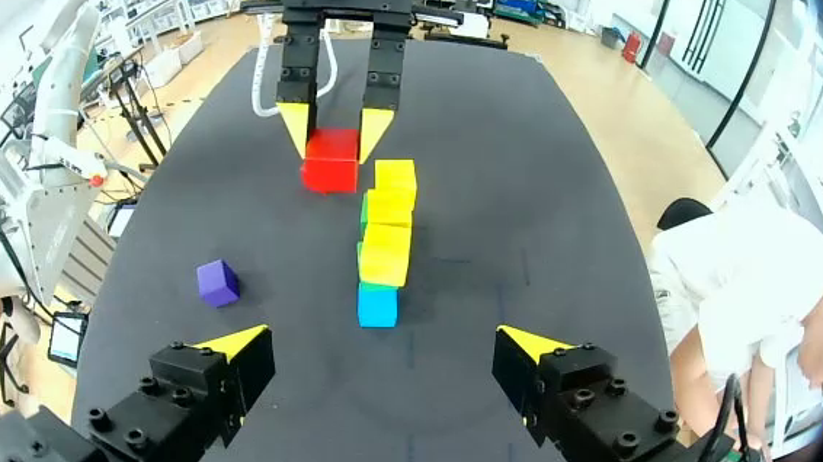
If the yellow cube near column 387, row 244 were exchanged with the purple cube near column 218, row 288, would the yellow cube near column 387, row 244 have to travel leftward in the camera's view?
yes
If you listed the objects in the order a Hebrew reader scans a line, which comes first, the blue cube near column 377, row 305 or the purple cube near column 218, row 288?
the blue cube
